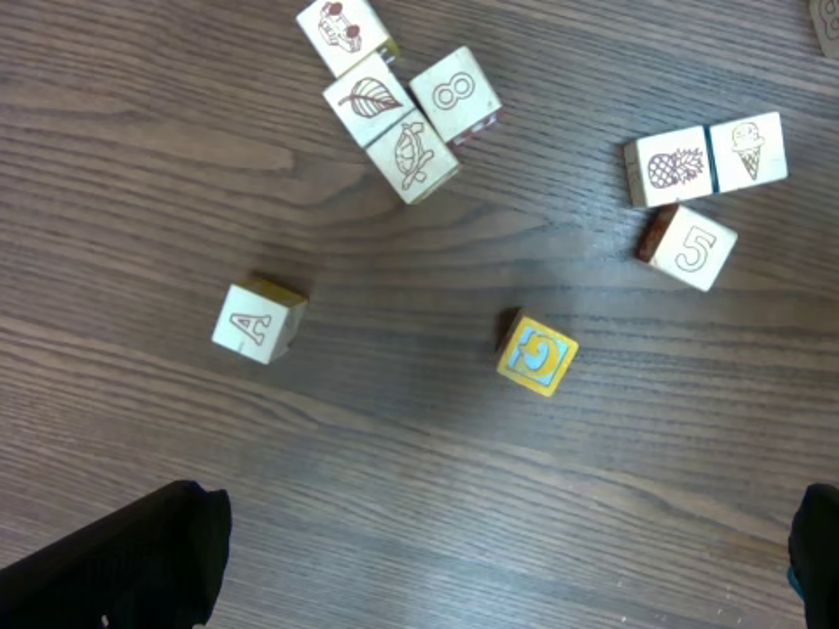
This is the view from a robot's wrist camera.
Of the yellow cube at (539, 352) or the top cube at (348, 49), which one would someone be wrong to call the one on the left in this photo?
the yellow cube
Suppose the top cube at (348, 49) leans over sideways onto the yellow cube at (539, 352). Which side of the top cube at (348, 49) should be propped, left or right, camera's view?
right
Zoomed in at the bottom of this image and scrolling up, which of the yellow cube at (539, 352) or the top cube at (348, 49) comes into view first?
the yellow cube
